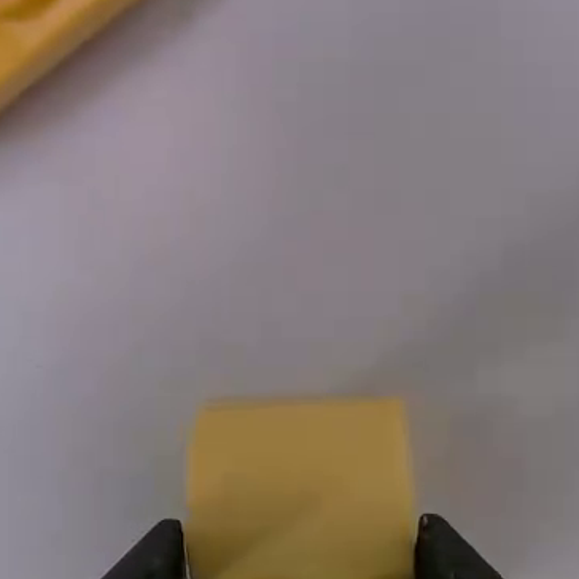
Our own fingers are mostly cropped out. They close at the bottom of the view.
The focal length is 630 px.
Question: Relative to the claw's center line in the wrist camera, how far up or down is the block at pixel (299, 530)? Reply in plain English.
Answer: On the wrist cam picture, the block at pixel (299, 530) is away from where the fingers aim, vertically, by 1.2cm up.

Question: Tell me the distance from the viewpoint to the block at pixel (299, 530). Reply in plain English.
Answer: The camera is separated from the block at pixel (299, 530) by 8.2cm.

